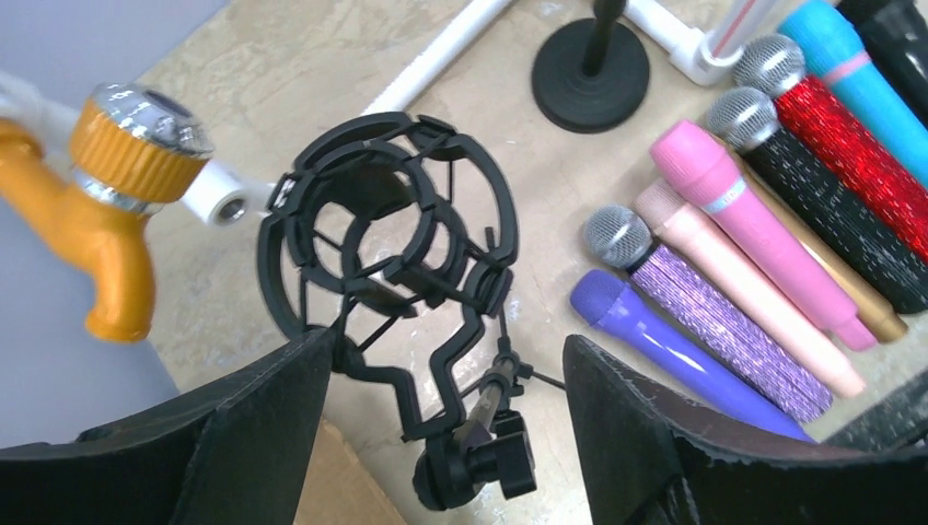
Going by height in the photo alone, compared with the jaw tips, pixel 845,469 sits lower.
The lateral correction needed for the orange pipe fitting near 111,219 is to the left.
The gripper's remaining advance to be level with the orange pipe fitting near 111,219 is 4cm.
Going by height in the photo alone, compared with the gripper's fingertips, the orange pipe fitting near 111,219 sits higher.
